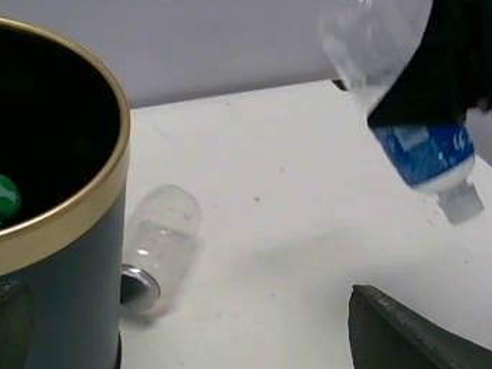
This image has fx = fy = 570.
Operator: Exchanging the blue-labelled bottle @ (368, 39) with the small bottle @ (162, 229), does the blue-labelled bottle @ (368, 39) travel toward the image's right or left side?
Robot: Left
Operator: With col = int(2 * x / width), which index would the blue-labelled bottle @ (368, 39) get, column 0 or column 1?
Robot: Column 1
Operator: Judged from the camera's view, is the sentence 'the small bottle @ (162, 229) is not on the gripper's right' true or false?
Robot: True
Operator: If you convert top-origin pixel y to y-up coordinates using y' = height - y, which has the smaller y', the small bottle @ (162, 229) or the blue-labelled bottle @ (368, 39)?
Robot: The small bottle
